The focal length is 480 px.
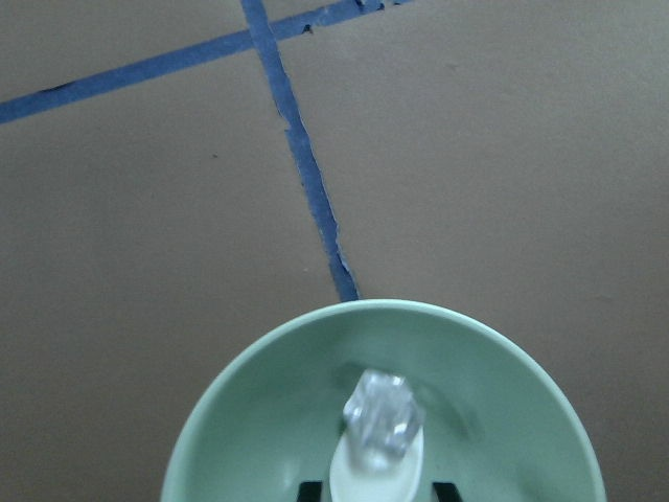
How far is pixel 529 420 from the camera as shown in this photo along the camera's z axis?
0.16m

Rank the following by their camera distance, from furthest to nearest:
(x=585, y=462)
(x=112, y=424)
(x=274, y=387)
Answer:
1. (x=112, y=424)
2. (x=274, y=387)
3. (x=585, y=462)

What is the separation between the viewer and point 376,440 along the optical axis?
0.18m

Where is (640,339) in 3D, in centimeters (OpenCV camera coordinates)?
(13.2, 3.9, 20.9)

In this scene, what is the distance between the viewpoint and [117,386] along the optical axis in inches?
7.88

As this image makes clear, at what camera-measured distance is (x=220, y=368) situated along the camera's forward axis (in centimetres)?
20.2

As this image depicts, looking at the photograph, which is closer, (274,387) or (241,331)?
(274,387)

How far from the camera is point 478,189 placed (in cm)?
21.6

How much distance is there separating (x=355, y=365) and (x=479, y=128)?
12.0cm

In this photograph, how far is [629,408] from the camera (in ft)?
0.67

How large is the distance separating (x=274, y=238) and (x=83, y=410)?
0.10 m

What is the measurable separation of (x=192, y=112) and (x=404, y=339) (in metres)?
0.14

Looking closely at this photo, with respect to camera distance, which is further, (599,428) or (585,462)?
(599,428)

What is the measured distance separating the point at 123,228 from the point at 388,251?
115mm

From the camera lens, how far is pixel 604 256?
0.21m

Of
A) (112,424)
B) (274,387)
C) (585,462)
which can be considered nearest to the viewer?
(585,462)

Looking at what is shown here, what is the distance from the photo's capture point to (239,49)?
222mm

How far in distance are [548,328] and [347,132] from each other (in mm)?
123

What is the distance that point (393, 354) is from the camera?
18.4cm

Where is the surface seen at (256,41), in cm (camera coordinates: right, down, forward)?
(-3.6, -9.6, 22.2)

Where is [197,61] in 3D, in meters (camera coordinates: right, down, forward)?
(-0.063, -0.086, 0.220)

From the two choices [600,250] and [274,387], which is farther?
[600,250]

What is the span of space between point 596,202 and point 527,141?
0.135 feet
